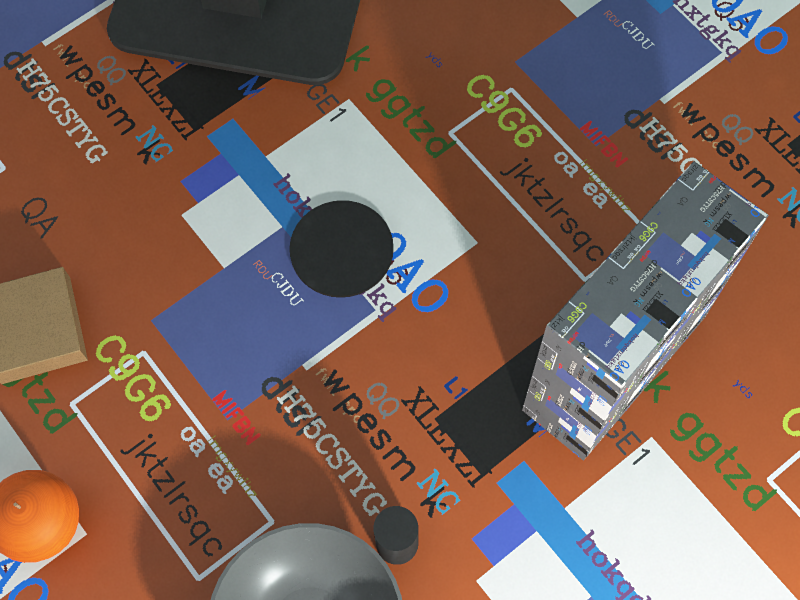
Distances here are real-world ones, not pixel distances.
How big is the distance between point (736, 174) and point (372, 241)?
321 millimetres

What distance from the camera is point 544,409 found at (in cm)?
95.8

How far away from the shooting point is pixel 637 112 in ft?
3.612

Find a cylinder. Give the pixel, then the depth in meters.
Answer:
[396,535], 0.907 meters

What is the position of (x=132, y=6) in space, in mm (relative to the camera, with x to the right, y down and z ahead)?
(-244, -268, 1136)

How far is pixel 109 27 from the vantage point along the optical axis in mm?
1128

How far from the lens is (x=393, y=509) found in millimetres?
914

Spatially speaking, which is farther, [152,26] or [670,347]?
[152,26]

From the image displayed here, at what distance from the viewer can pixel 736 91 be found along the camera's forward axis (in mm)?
1107

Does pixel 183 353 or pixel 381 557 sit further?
pixel 183 353

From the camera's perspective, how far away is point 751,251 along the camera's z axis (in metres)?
1.052

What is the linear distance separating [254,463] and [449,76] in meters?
0.389

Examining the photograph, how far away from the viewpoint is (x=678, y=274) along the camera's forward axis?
827 mm

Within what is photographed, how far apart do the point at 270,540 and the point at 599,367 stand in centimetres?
29.4

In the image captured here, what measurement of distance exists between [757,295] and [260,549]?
18.03 inches

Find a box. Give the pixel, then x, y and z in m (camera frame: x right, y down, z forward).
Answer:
[639, 308], at (0.158, 0.006, 0.819)

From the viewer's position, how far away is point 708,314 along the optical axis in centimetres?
103.2

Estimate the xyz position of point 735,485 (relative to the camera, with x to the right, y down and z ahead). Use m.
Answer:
(0.264, 0.146, 0.980)

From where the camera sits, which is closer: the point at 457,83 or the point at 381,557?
the point at 381,557
